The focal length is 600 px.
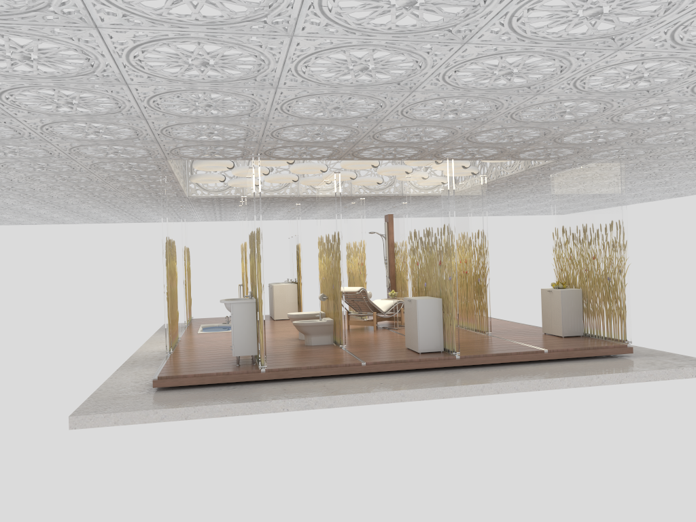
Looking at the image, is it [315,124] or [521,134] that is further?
[521,134]

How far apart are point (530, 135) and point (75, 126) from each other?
537cm

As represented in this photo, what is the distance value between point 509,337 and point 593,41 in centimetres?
584

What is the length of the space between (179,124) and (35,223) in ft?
48.2

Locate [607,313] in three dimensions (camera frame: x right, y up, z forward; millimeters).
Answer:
(3733, -758, 8678)

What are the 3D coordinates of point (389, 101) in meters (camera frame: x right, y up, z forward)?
(0.40, 1.53, 5.80)

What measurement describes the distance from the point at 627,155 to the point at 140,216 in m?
13.2

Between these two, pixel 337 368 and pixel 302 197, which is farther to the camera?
pixel 302 197

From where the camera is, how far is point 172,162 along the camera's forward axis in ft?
31.4

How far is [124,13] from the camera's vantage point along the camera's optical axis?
360 cm

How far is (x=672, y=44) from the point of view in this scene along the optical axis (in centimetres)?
446

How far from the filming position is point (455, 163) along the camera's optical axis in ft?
36.8

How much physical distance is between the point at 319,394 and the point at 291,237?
8139 millimetres

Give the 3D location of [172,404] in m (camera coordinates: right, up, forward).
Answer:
(-1.85, -1.50, 6.33)

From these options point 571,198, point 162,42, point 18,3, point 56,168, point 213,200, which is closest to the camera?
point 18,3

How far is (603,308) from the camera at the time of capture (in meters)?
8.76

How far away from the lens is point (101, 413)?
6017 mm

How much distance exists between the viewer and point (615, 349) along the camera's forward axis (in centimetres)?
820

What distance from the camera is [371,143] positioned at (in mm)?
7847

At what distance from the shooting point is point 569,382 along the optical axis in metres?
7.04

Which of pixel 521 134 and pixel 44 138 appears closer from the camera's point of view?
pixel 44 138

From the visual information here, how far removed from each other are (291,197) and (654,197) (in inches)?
411

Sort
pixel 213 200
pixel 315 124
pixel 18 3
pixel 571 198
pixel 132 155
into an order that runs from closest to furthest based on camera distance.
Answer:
1. pixel 18 3
2. pixel 315 124
3. pixel 132 155
4. pixel 571 198
5. pixel 213 200
